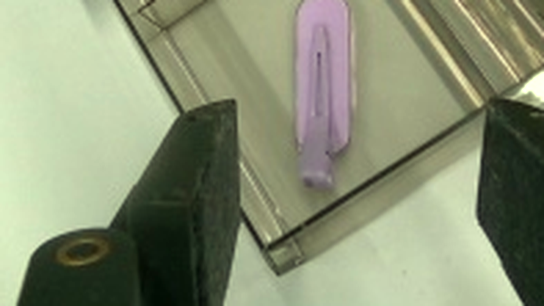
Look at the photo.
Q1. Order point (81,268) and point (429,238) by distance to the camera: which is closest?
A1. That's point (81,268).

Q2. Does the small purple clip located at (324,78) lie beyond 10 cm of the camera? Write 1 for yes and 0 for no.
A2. 1

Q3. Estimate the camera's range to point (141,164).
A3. Approximately 17.6 cm.

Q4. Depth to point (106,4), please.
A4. Maybe 18.3 cm.

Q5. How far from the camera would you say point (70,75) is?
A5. Approximately 18.3 cm.

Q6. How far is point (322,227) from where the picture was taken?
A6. Maybe 16.2 cm.

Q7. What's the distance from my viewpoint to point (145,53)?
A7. Estimated at 17.6 cm.

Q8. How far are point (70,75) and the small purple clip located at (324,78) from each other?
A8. roughly 7.8 cm

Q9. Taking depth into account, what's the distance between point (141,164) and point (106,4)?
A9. Looks like 5.1 cm.

